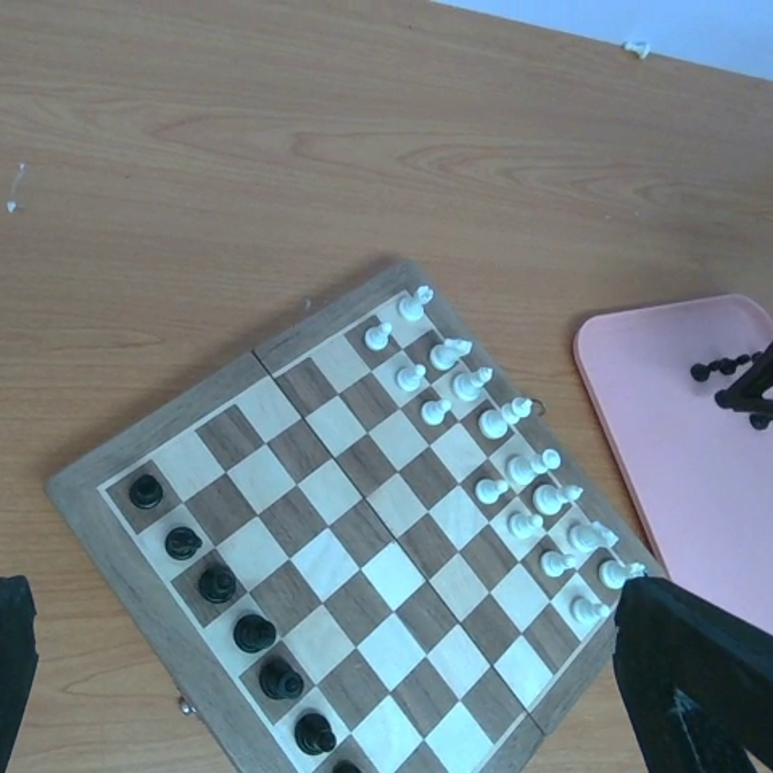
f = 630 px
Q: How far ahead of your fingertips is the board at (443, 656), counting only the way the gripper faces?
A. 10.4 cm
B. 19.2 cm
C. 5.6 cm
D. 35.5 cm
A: B.
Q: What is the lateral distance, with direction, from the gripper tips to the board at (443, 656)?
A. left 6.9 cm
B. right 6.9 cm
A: B.
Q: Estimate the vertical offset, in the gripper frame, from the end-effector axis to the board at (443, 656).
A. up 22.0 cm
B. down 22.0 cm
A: B.
